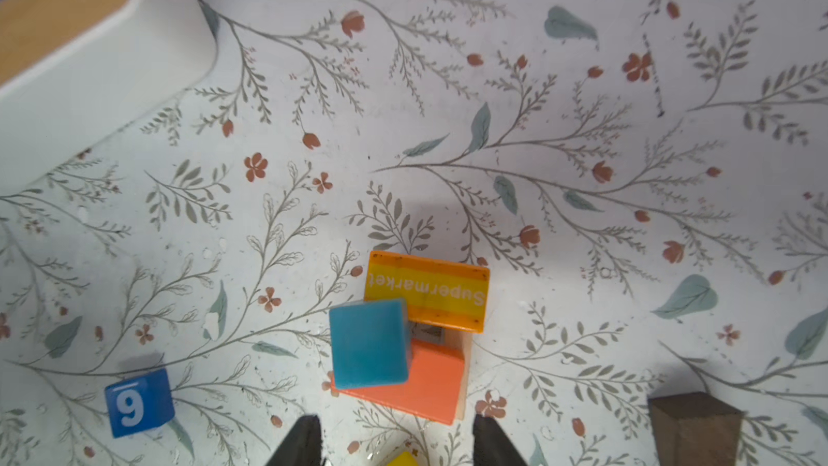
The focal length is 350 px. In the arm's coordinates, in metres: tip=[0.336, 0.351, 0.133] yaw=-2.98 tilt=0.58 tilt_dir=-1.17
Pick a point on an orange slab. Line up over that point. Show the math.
Orange slab: pixel (419, 393)
Spot straight below the gripper: (415, 368)
Error right in the picture: about 0.001 m
Error up in the picture: about -0.010 m
Picture right, in the arm's axes = (cos(yaw), sin(yaw)) = (cos(-2.98), sin(-2.98)) = (-0.987, -0.161)
Picture up, in the arm's axes = (-sin(yaw), cos(yaw)) = (0.161, -0.987)
Move = error right * picture right + error up * picture up = 0.001 * (-0.987, -0.161) + (-0.010) * (0.161, -0.987) = (-0.003, 0.010) m
Target = tip + move = (0.336, 0.351) + (-0.003, 0.010) = (0.333, 0.361) m
Length of the move = sqrt((-0.003)^2 + 0.010^2) = 0.010 m
Lined up already (within 0.02 m)? 0.010 < 0.02, so yes
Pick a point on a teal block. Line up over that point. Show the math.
Teal block: pixel (369, 341)
Spot straight below the gripper: (415, 368)
Error right in the picture: about -0.016 m
Error up in the picture: about 0.017 m
Picture right, in the arm's axes = (cos(yaw), sin(yaw)) = (cos(-2.98), sin(-2.98)) = (-0.987, -0.161)
Picture up, in the arm's axes = (-sin(yaw), cos(yaw)) = (0.161, -0.987)
Move = error right * picture right + error up * picture up = -0.016 * (-0.987, -0.161) + 0.017 * (0.161, -0.987) = (0.019, -0.014) m
Target = tip + move = (0.336, 0.351) + (0.019, -0.014) = (0.355, 0.337) m
Length of the move = sqrt(0.019^2 + (-0.014)^2) = 0.024 m
Lined up already (within 0.02 m)? 0.024 >= 0.02, so no
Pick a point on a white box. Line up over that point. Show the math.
White box: pixel (64, 97)
Spot straight below the gripper: (415, 368)
Error right in the picture: about -0.195 m
Error up in the picture: about 0.134 m
Picture right, in the arm's axes = (cos(yaw), sin(yaw)) = (cos(-2.98), sin(-2.98)) = (-0.987, -0.161)
Picture up, in the arm's axes = (-sin(yaw), cos(yaw)) = (0.161, -0.987)
Move = error right * picture right + error up * picture up = -0.195 * (-0.987, -0.161) + 0.134 * (0.161, -0.987) = (0.214, -0.101) m
Target = tip + move = (0.336, 0.351) + (0.214, -0.101) = (0.550, 0.250) m
Length of the move = sqrt(0.214^2 + (-0.101)^2) = 0.237 m
Lined up already (within 0.02 m)? 0.237 >= 0.02, so no
